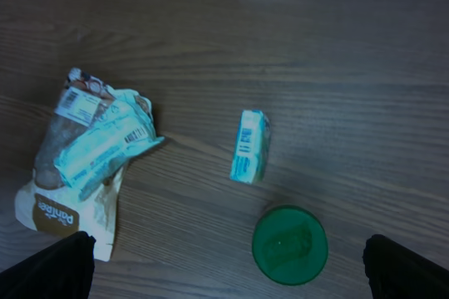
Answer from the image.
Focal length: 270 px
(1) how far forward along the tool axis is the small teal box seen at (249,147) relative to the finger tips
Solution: 179 mm
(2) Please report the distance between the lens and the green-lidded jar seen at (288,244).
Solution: 228 mm
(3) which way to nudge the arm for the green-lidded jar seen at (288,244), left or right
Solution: right
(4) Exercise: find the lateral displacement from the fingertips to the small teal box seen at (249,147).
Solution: 12 mm right
